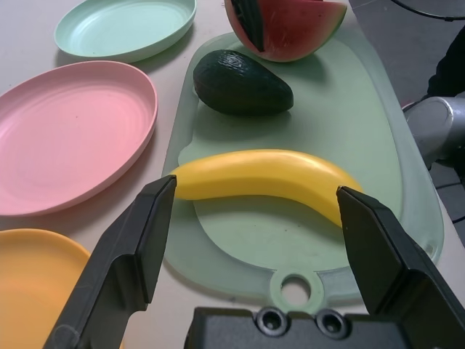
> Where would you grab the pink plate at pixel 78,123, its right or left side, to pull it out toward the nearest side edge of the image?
Left
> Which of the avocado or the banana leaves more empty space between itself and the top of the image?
The banana
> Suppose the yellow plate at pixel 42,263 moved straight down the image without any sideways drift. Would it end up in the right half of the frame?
No
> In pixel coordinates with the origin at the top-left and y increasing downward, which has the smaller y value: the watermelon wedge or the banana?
The watermelon wedge
